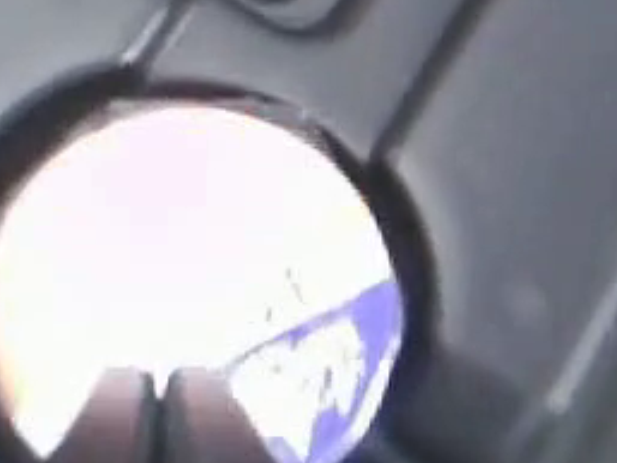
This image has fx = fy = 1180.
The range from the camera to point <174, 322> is 0.133 meters.
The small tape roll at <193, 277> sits 0.134 meters from the camera.
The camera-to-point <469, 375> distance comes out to 0.142 meters.
